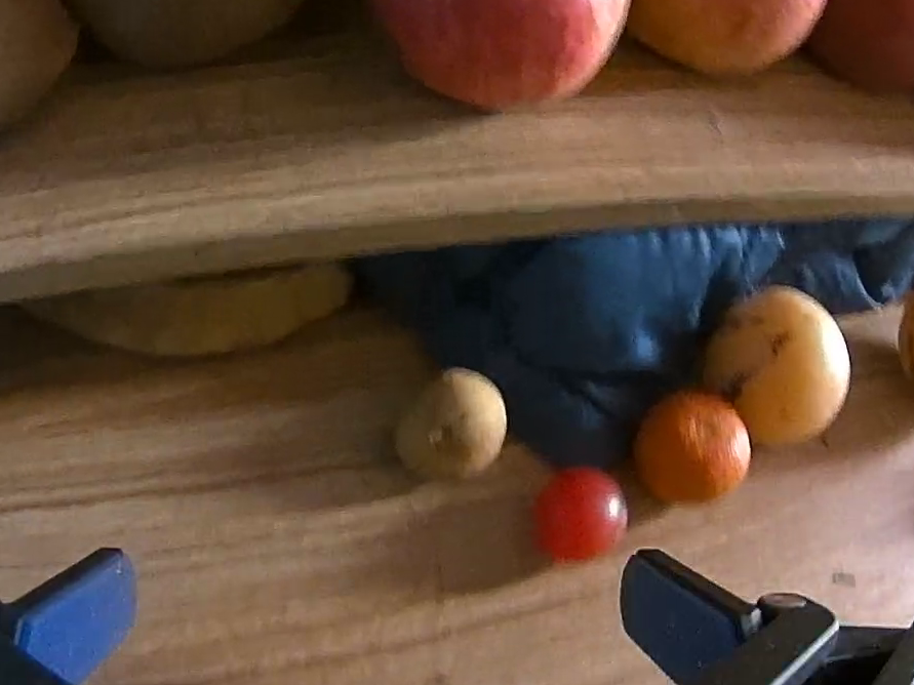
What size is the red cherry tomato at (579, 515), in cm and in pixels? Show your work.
Physical size ≈ 2.4 cm
Edge pixels: (571, 468), (587, 560)
Size in the image = √((587 − 571)² + (560 − 468)²) = 93 px
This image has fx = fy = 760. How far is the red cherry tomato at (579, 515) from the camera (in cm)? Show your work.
Distance from the camera = focal length × physical size ÷ size in the image = 760 × 2.4 ÷ 93 = 19.6 cm
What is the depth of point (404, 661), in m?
0.181
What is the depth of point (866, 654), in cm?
7.5
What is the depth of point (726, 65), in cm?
18.4
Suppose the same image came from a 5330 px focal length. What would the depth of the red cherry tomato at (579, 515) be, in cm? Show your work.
Distance from the camera = focal length × physical size ÷ size in the image = 5330 × 2.4 ÷ 93 = 137.5 cm
